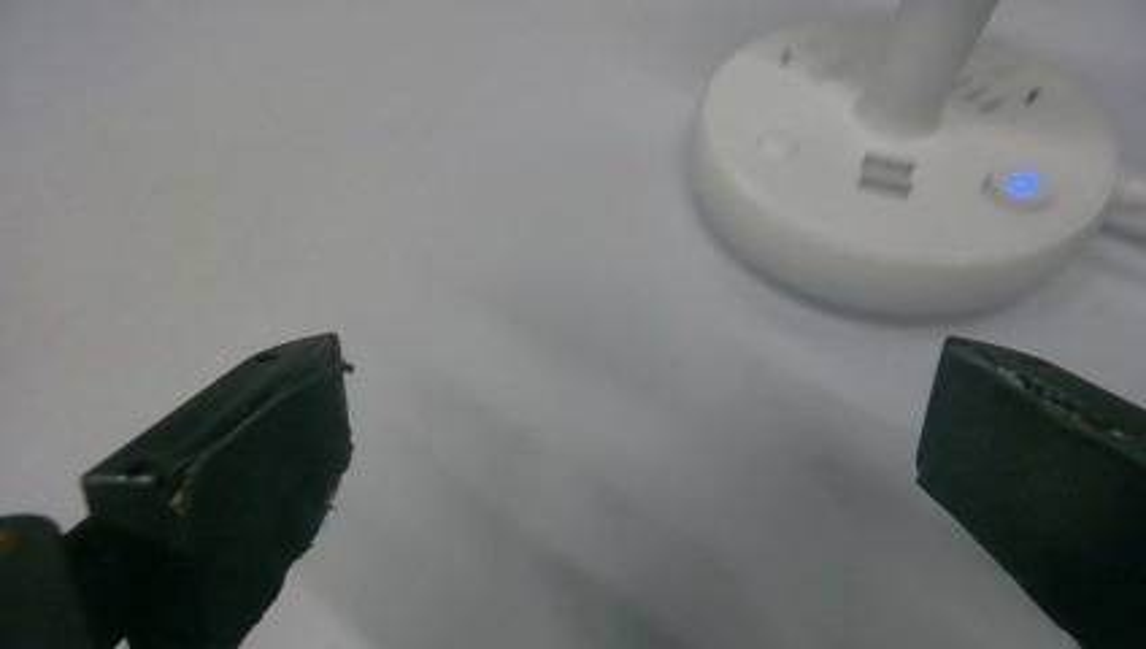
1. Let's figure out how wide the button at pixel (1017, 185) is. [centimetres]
About 1.7 centimetres across.
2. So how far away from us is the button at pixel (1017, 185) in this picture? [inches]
Approximately 6.2 inches.
